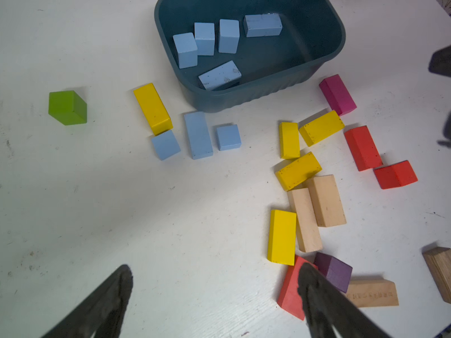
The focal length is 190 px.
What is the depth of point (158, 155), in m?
0.27
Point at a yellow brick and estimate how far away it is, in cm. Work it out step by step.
Location: (148, 99)
Opposite edges: (143, 113), (163, 104)
Size in pixels = √((163 − 143)² + (113 − 104)²) = 22 px
Real size ≈ 2.8 cm
Distance = focal length × real size ÷ size in pixels = 190 × 2.8 ÷ 22 = 24.2 cm
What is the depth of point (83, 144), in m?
0.26
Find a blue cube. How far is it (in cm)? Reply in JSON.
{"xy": [229, 26], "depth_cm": 28.9}
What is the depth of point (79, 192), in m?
0.24
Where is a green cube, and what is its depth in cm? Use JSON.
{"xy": [68, 107], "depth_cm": 23.9}
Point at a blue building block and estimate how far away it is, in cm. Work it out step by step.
Location: (195, 121)
Opposite edges: (194, 112), (203, 157)
Size in pixels = √((203 − 194)² + (157 − 112)²) = 46 px
Real size ≈ 6.3 cm
Distance = focal length × real size ÷ size in pixels = 190 × 6.3 ÷ 46 = 26.0 cm
